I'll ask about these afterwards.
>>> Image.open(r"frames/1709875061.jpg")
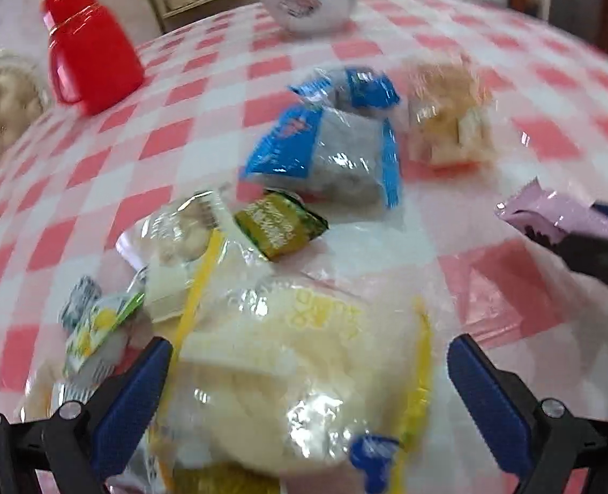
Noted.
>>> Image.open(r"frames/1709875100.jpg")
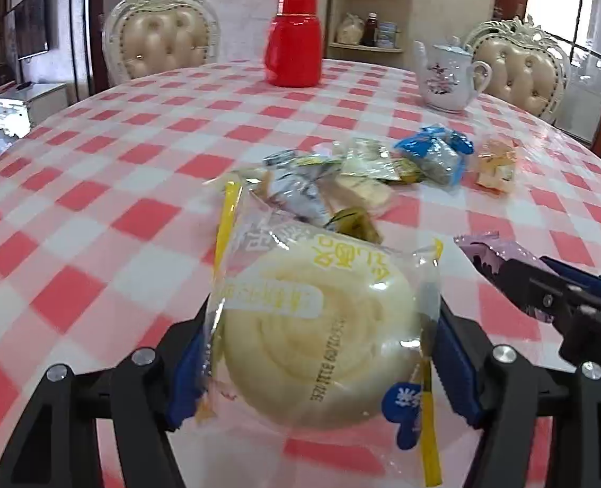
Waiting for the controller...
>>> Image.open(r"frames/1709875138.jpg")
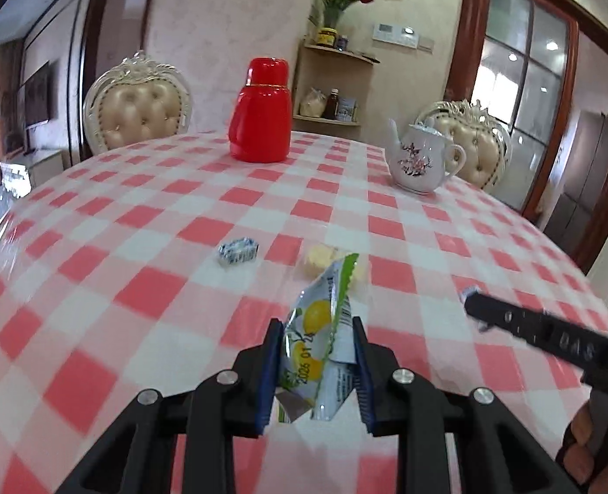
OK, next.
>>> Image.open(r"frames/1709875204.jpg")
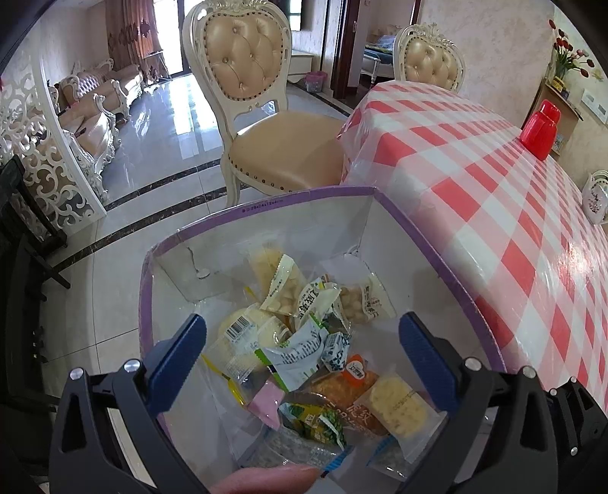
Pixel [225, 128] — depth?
74.7 centimetres.
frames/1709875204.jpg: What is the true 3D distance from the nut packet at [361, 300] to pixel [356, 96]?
About 307.2 centimetres, straight-line.
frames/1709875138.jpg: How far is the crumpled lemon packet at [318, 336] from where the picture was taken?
I'd estimate 9.8 centimetres.
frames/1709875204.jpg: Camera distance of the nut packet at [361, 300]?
Estimated at 27.0 centimetres.
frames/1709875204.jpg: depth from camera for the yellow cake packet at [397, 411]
Estimated at 14.8 centimetres.
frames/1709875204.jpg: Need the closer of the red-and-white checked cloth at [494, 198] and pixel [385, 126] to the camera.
The red-and-white checked cloth at [494, 198] is closer to the camera.
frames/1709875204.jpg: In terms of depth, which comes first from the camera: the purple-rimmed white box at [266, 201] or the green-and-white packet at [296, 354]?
Pretty sure it's the green-and-white packet.
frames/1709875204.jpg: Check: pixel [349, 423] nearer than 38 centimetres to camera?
Yes
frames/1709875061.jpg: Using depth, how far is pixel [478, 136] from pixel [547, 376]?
The distance is about 14.3 centimetres.
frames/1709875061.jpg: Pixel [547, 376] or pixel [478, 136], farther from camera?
It's pixel [478, 136].
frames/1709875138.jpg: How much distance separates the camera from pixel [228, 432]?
Estimated at 6.0 centimetres.
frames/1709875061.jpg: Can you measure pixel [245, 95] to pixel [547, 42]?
About 45.6 centimetres apart.
